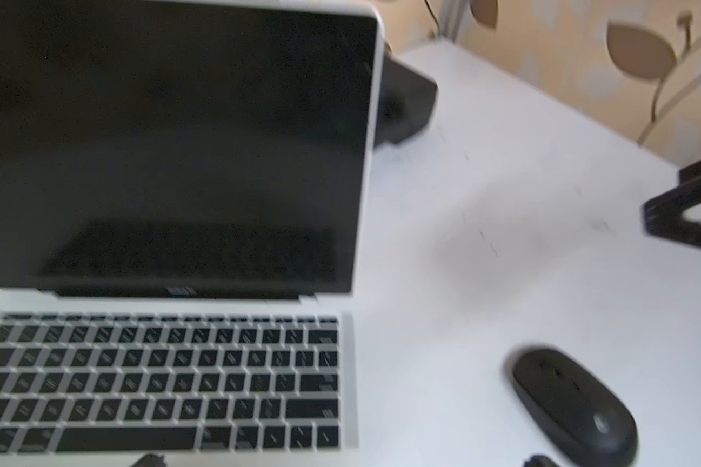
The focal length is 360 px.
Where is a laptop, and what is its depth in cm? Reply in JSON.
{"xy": [133, 141], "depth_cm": 22.3}
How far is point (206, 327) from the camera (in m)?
0.31
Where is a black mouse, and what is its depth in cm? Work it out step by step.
Location: (580, 413)
Endpoints: (548, 437), (601, 382)
Apparent size = √((601 − 548)² + (437 − 382)²) = 76 px
True size ≈ 5.6 cm
Distance = focal length × true size ÷ apparent size = 360 × 5.6 ÷ 76 = 26.5 cm
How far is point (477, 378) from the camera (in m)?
0.30
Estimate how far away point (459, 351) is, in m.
0.31
